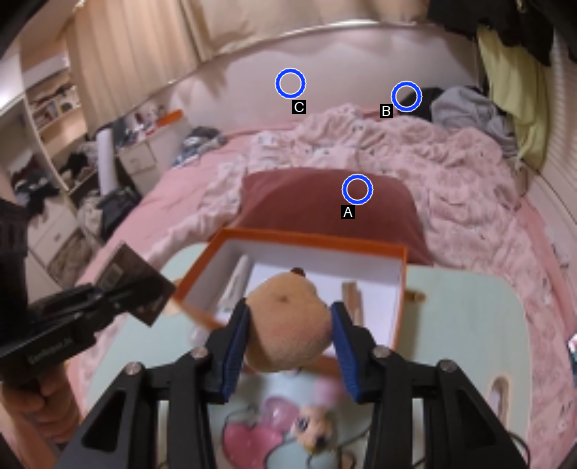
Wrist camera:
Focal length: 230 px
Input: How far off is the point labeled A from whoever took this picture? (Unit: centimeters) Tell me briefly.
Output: The point labeled A sits about 32 cm away.
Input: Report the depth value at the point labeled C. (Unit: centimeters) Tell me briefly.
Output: Roughly 108 cm from the viewpoint.
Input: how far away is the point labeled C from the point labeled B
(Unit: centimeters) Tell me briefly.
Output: Around 63 cm.
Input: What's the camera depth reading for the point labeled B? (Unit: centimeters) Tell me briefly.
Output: The point labeled B sits about 93 cm away.
